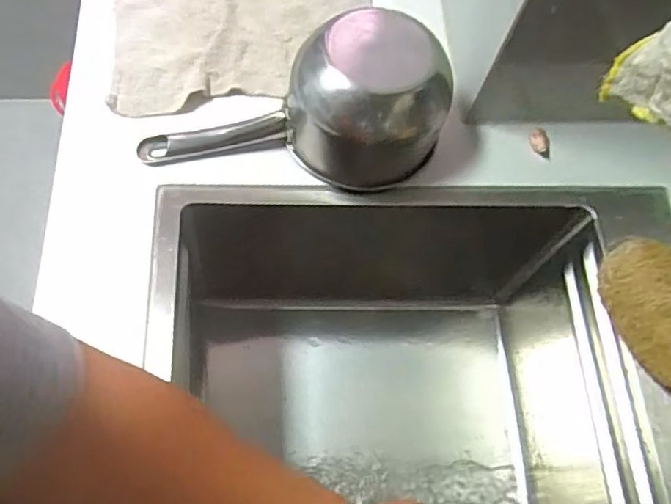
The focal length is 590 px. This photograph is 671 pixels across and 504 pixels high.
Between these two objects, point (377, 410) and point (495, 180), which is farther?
point (377, 410)

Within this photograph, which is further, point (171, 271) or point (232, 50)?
point (232, 50)

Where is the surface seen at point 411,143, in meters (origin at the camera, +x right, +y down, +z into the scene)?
(0.061, -0.090, 0.523)

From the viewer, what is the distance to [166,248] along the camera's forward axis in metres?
0.488

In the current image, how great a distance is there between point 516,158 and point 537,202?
0.151 feet

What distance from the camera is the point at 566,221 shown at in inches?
22.31

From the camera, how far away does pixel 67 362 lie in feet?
0.776

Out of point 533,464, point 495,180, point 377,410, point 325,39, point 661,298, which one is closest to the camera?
point 661,298

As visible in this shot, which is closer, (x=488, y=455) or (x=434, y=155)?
(x=434, y=155)

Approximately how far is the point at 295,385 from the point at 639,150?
0.453 meters

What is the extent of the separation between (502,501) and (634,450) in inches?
7.19

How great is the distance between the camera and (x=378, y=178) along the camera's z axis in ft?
1.780

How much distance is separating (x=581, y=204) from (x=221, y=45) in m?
0.363

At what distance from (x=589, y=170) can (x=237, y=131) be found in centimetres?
32.3

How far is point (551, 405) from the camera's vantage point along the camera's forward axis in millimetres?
650

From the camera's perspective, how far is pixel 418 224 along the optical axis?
0.562m

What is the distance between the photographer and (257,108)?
0.562 m

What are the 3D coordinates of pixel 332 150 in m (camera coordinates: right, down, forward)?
(-0.005, -0.087, 0.528)

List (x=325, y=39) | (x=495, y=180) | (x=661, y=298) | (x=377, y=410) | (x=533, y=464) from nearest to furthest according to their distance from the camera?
1. (x=661, y=298)
2. (x=325, y=39)
3. (x=495, y=180)
4. (x=533, y=464)
5. (x=377, y=410)

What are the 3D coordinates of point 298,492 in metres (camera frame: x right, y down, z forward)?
(-0.021, 0.134, 0.316)

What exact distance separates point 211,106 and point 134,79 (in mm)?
80

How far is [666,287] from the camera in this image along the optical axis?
1.494ft

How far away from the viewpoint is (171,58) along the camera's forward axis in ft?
1.871
